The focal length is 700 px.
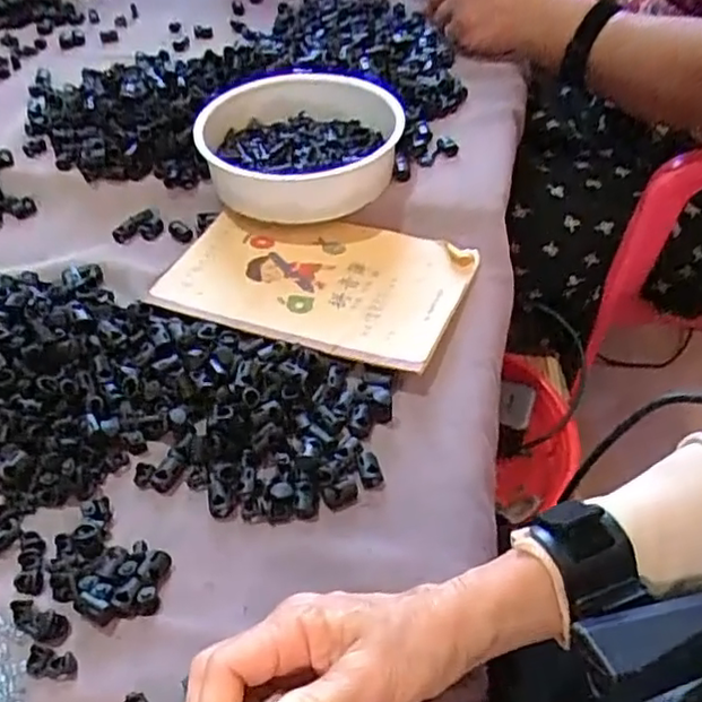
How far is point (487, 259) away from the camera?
0.549 m

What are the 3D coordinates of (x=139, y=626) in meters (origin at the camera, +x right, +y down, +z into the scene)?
(-0.109, 0.142, 0.337)

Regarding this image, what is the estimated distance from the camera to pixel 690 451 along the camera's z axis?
0.348 m

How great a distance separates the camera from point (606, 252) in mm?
809

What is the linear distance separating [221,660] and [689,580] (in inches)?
8.44

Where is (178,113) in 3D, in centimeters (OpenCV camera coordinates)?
(-15.0, -19.8, 63.9)

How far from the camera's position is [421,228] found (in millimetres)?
575

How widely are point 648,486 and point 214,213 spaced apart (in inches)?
16.24

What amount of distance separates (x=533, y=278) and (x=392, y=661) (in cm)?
61.8

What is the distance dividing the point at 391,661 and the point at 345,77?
0.541m

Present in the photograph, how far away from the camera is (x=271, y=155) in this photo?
1.951ft

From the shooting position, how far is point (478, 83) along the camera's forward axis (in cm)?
74.5

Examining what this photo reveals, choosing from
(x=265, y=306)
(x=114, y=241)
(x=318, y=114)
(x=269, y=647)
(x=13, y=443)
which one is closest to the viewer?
(x=269, y=647)

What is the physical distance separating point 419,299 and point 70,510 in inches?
10.85

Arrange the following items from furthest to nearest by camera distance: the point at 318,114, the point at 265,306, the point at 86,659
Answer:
1. the point at 318,114
2. the point at 265,306
3. the point at 86,659

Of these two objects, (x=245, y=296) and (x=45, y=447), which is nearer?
(x=45, y=447)

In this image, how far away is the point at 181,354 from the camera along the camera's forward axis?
456mm

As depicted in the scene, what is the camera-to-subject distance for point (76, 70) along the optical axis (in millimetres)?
770

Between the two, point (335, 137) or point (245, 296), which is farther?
point (335, 137)

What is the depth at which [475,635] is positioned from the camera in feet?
0.931

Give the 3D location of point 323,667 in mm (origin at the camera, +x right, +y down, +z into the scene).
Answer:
(-11, 131, 272)

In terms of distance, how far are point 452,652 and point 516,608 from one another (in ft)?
0.132

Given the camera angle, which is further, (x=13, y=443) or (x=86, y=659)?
(x=13, y=443)
